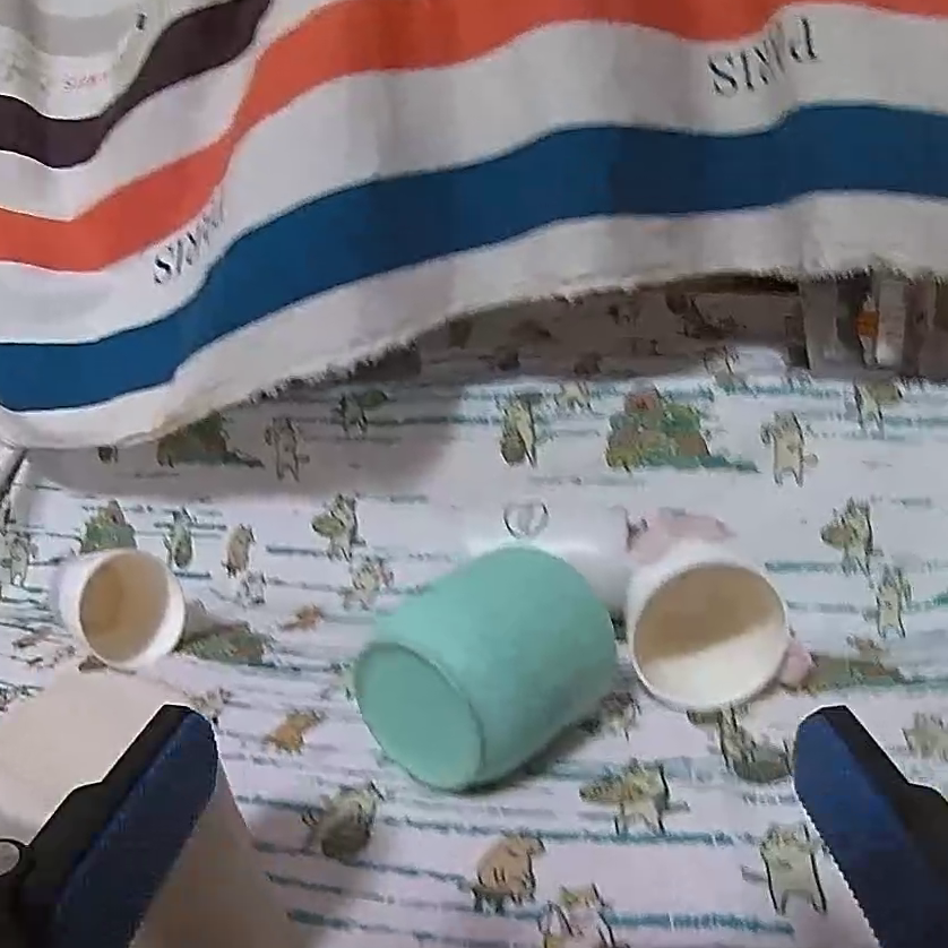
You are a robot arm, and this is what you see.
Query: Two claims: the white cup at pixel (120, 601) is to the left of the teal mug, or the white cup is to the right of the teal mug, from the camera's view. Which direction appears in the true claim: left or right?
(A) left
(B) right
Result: (A)
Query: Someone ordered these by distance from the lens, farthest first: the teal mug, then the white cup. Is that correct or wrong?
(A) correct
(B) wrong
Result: (B)
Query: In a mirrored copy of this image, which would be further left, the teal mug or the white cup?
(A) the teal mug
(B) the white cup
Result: (A)
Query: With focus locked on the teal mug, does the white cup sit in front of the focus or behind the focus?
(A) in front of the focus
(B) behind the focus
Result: (B)
